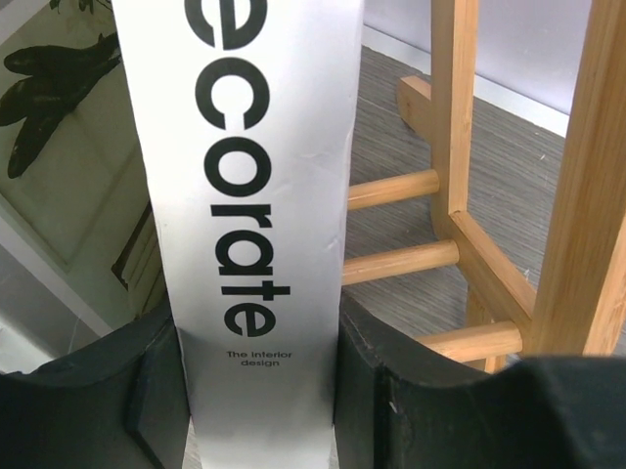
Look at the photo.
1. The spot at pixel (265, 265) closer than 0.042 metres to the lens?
nope
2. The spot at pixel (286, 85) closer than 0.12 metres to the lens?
yep
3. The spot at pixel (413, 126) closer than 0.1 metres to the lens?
nope
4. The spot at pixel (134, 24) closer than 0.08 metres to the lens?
yep
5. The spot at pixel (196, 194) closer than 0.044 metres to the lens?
nope
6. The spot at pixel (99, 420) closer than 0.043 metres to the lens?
nope
